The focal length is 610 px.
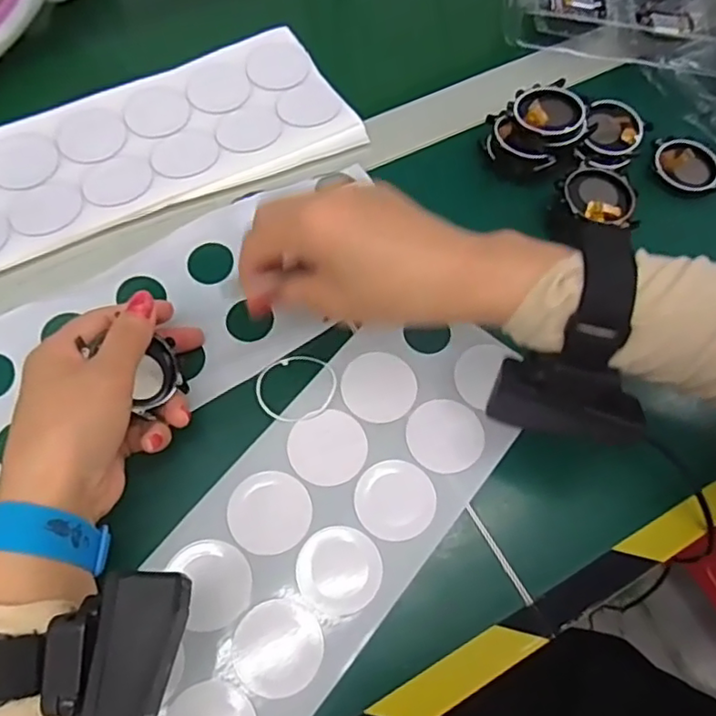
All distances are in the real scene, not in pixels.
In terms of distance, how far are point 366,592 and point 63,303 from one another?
0.240 m

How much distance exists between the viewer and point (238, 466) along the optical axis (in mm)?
326

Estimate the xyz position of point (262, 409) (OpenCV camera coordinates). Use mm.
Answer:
(-53, 29, 338)

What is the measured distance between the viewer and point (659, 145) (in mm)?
429

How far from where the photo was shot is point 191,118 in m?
0.429

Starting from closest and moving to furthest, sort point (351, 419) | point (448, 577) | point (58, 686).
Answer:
point (58, 686), point (448, 577), point (351, 419)

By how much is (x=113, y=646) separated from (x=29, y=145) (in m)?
0.337

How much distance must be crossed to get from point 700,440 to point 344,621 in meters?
0.257

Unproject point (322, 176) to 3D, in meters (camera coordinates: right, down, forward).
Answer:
(-0.023, -0.117, 0.403)

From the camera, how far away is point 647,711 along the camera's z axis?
1.382 ft

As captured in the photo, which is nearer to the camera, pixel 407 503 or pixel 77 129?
pixel 407 503

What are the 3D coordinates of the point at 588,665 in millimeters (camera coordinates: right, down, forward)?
(179, 240, 456)

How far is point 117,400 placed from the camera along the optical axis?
282mm

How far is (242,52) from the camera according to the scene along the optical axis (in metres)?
0.454

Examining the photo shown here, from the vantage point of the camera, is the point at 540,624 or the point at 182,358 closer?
the point at 540,624

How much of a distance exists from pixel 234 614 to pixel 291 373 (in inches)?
5.18

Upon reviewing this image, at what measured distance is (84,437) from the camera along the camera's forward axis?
0.263 m

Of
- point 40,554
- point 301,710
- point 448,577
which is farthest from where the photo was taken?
point 448,577

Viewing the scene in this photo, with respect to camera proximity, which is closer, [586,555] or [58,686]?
[58,686]

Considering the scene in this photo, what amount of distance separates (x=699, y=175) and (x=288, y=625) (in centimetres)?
39.7

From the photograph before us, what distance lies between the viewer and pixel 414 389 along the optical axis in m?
0.349

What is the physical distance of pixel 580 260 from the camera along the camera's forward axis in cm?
26.3

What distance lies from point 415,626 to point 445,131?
0.313 m
